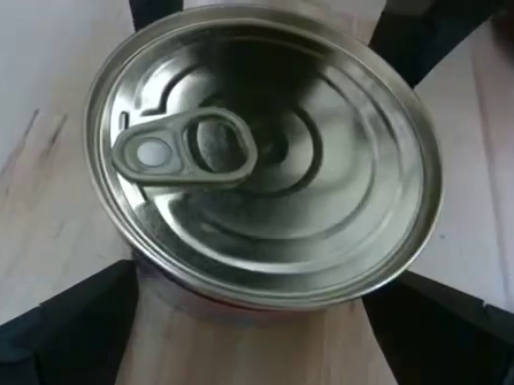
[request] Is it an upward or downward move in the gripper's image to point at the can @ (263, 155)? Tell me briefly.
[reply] Up, in the camera frame.
